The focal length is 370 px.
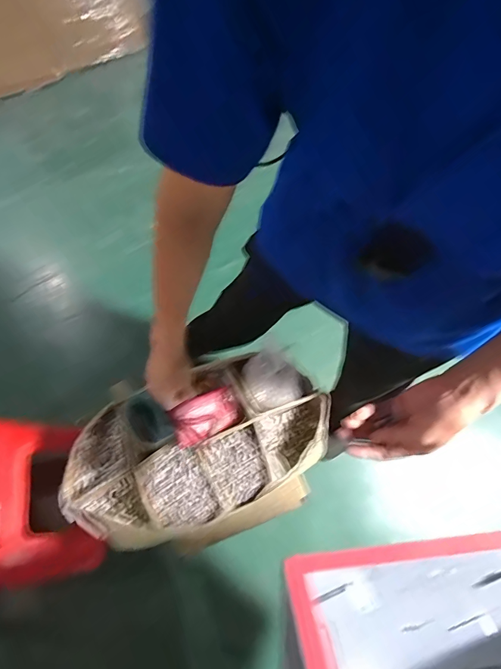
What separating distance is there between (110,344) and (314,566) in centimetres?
115.9

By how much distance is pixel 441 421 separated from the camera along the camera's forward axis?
381 mm

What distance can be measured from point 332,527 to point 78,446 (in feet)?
2.891

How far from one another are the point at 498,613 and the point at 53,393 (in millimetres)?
1243

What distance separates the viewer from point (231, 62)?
0.257 metres

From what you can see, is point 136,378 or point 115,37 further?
point 115,37

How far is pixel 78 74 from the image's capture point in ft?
5.876

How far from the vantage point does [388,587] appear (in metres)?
0.390

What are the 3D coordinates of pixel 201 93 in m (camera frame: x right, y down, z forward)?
(-0.035, -0.169, 0.264)

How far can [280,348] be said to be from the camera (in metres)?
0.751

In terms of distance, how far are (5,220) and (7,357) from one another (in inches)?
22.18

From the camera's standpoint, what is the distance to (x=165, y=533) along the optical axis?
2.200 ft

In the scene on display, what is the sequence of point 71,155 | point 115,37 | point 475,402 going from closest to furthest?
point 475,402 < point 71,155 < point 115,37

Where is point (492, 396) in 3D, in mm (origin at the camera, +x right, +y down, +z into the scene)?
(232, 61, 370)

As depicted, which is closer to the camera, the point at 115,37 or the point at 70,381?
the point at 70,381

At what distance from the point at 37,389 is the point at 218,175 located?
117.4 cm

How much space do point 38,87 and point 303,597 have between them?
7.282 ft

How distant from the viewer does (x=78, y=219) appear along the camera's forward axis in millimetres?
1436

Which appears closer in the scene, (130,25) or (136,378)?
(136,378)

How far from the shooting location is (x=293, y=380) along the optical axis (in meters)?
0.769

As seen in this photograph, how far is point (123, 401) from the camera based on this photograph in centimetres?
75.4

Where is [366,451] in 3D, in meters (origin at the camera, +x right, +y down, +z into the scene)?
(0.131, 0.134, 0.427)

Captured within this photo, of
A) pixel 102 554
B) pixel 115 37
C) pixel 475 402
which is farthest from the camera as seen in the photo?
pixel 115 37
